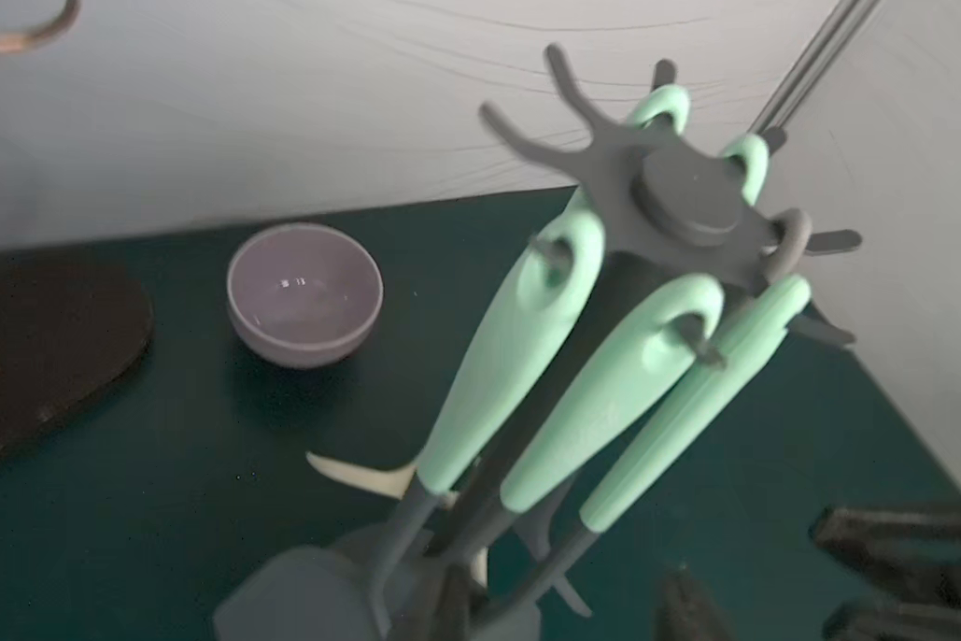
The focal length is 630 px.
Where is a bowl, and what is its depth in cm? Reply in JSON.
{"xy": [303, 281], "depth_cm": 52.9}
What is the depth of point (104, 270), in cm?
47.9
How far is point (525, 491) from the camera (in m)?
0.192
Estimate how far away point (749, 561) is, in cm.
56.8
